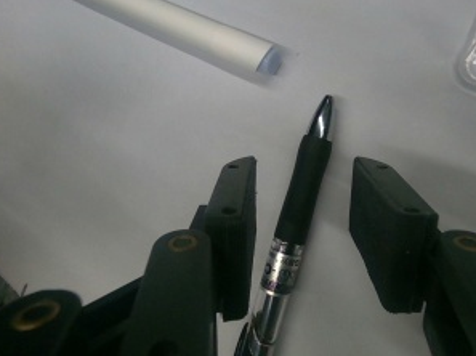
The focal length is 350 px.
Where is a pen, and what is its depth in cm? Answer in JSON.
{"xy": [284, 260], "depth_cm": 12.4}
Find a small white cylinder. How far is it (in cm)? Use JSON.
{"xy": [229, 47], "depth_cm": 13.8}
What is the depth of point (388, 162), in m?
0.123
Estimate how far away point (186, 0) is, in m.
0.161
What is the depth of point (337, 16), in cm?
13.4
